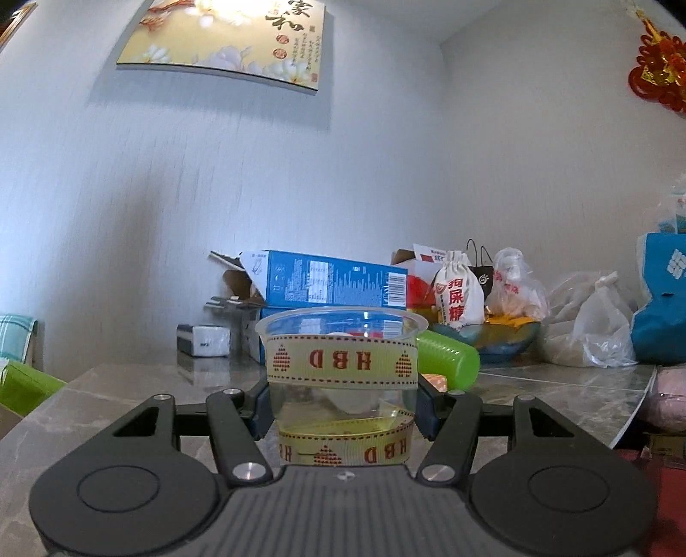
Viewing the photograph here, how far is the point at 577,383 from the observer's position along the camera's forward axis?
1.116ft

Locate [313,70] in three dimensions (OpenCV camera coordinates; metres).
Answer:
(-0.100, -0.785, 0.877)

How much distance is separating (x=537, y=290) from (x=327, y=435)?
2.100 feet

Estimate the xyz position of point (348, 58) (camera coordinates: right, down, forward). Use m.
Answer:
(0.022, -0.942, 0.980)

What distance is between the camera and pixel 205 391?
0.324 m

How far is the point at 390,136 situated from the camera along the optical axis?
1.045 m

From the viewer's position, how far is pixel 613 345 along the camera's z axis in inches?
16.13

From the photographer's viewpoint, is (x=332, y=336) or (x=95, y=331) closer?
(x=332, y=336)

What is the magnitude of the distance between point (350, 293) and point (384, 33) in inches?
51.89

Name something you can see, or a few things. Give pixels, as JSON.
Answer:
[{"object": "clear plastic cup", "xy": [340, 363]}]

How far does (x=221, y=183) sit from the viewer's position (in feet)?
2.527

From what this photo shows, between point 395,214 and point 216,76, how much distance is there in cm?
74.9

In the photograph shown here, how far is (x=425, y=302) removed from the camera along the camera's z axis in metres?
0.752

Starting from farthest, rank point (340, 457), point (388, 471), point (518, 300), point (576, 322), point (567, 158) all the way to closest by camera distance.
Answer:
point (567, 158) → point (518, 300) → point (576, 322) → point (340, 457) → point (388, 471)

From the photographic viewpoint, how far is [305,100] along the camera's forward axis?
89.1 centimetres

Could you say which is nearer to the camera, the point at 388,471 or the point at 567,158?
the point at 388,471

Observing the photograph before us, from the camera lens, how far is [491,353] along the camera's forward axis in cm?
57.0

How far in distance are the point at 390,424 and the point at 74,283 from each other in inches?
32.65
